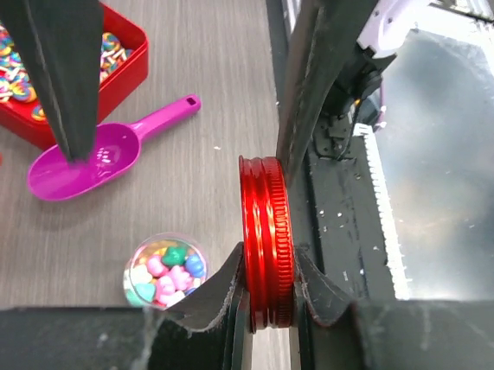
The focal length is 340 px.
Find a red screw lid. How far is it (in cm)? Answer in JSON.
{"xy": [266, 251], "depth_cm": 10.1}
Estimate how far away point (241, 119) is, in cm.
49.9
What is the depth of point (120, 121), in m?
0.433
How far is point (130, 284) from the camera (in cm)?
29.6
